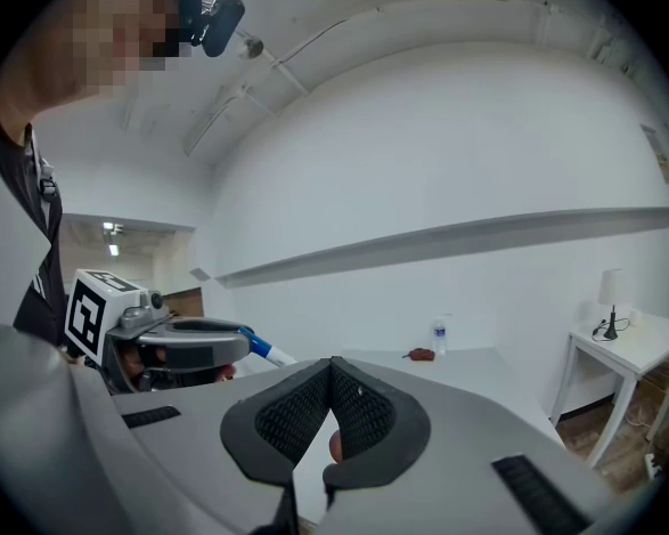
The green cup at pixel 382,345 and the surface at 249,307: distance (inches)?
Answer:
No green cup in view, so I can't say.
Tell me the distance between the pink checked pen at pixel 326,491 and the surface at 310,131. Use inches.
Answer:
I don't see any pink checked pen in this image.
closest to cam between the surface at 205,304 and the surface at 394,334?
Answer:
The surface at 394,334
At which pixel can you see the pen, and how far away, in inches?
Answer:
262,348, 5.5 inches
